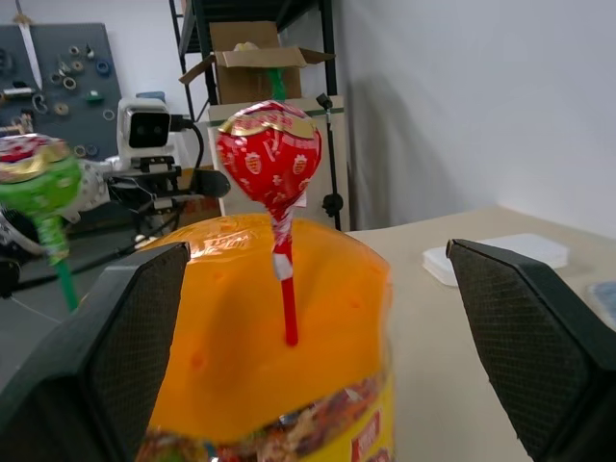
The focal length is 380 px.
From the red-stick lollipop at pixel (269, 161), how far is the spot at pixel (332, 402)? Answer: 8.9 centimeters
how far apart the spot at pixel (545, 330) and the spot at pixel (144, 183) Answer: 37.6 centimeters
What distance separates the spot at pixel (352, 243) from the spot at pixel (146, 289)? Answer: 12.1 centimeters
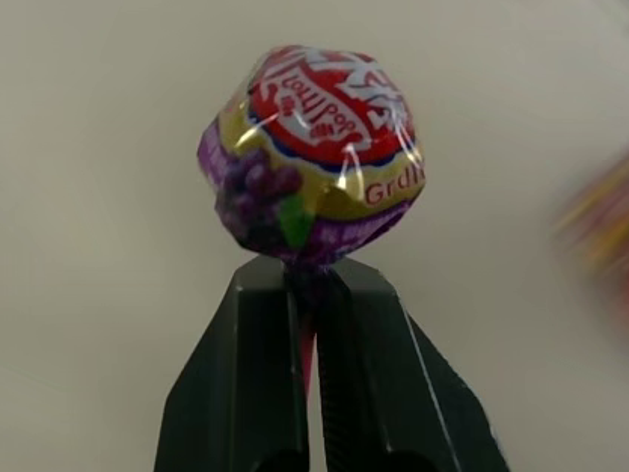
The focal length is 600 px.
From the spot at pixel (466, 441), how far is the spot at pixel (628, 266)? Answer: 25.8 centimeters
how far apart the purple lollipop at pixel (316, 154) and the spot at pixel (362, 79) Answer: 1.7 centimeters
What distance separates the spot at pixel (598, 216) from the spot at pixel (270, 254)? Answer: 26.9 centimeters
